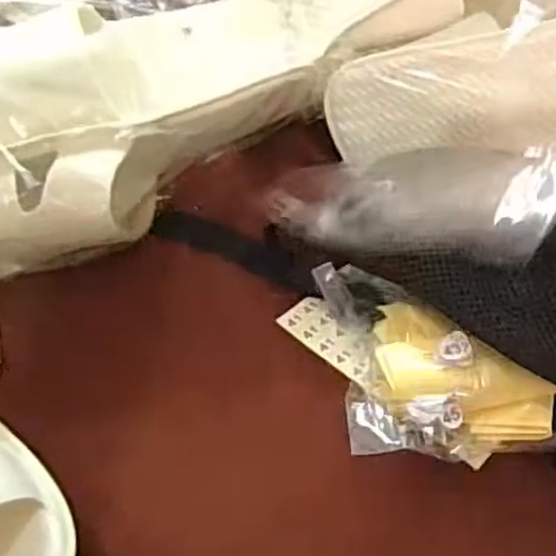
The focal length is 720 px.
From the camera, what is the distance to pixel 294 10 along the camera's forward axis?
544mm

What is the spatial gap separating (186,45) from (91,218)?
0.569ft

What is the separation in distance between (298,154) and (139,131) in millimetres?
150

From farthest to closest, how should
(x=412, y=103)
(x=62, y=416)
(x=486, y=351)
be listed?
(x=412, y=103)
(x=62, y=416)
(x=486, y=351)

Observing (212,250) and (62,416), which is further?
(212,250)

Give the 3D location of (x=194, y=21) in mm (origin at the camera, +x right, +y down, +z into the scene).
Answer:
(-56, -185, 553)

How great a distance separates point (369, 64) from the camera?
0.48 m

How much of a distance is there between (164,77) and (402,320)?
0.26 m

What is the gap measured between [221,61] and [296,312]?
223 millimetres

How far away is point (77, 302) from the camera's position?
492 mm

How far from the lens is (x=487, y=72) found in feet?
1.50

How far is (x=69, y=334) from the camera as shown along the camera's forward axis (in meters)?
0.47

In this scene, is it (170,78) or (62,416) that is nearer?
(62,416)

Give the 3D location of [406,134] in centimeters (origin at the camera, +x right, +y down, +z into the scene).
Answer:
(8.9, -9.7, 49.1)

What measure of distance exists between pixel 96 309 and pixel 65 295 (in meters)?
0.02

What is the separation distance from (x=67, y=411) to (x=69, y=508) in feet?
0.21

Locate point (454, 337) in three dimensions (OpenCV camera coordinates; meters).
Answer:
(0.098, 0.033, 0.387)

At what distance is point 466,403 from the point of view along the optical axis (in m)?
0.36

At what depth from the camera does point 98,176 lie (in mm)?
438

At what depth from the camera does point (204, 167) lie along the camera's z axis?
0.56 metres

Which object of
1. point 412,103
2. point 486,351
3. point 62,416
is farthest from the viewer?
point 412,103

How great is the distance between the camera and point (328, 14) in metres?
0.50
